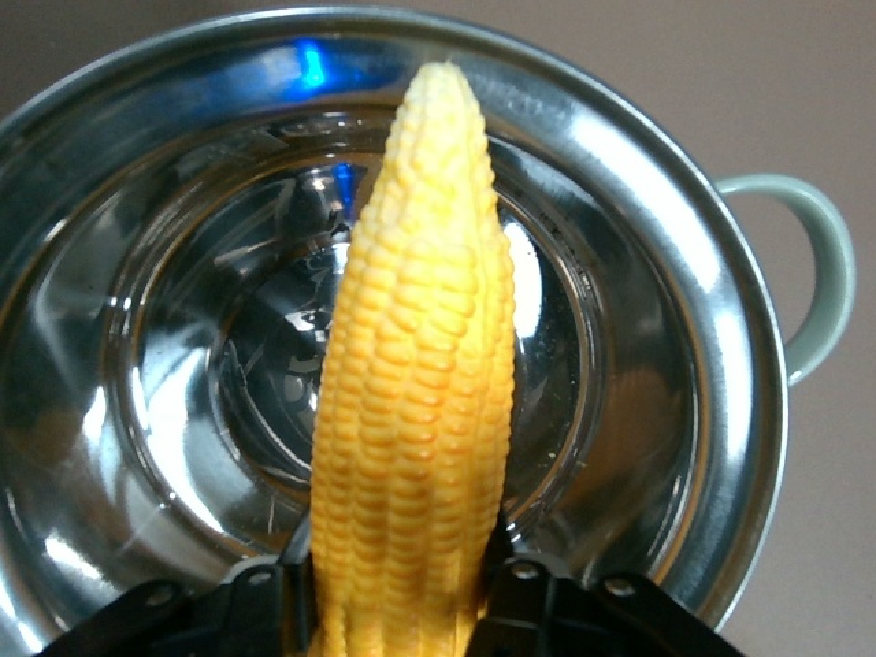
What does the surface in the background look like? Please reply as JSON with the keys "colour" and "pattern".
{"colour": "greyish brown", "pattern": "plain"}
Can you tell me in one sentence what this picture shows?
A black gripper holds an ear of yellow corn over a shiny metal bowl-like container with a pale green handle.
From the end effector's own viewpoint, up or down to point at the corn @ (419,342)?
up
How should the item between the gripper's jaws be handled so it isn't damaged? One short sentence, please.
Grip it firmly enough not to drop it, but gently enough not to crush the kernels.
